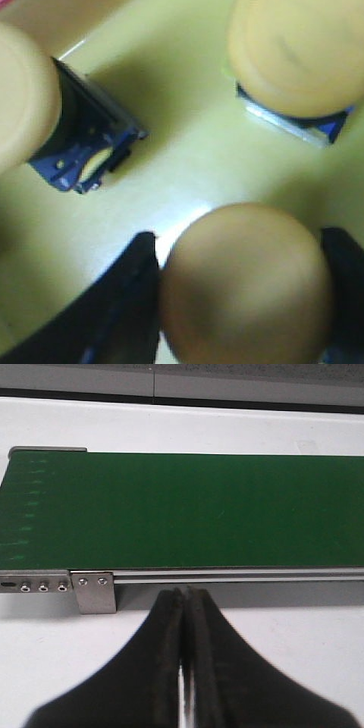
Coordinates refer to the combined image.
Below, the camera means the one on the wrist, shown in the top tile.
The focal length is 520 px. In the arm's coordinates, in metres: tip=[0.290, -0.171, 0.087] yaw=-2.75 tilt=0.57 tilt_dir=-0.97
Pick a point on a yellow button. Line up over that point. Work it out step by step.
Yellow button: pixel (247, 297)
Where the gripper would land: (251, 271)
Gap right in the image ≈ 0.001 m
Gap up in the image ≈ -0.004 m
Image right, in the arm's axes = (cos(yaw), sin(yaw)) = (cos(-2.75), sin(-2.75)) = (-0.924, -0.382)
Image up, in the arm's axes = (-sin(yaw), cos(yaw)) = (0.382, -0.924)
Move = gap right × image right + gap up × image up = 0.001 × (-0.924, -0.382) + (-0.004) × (0.382, -0.924) = (-0.002, 0.003) m
Goal = tip + move = (0.290, -0.171) + (-0.002, 0.003) = (0.288, -0.168) m
Distance to move = √((-0.002)² + 0.003²) = 0.004 m
Lined up before the move (within 0.02 m)? 0.004 < 0.02, so yes
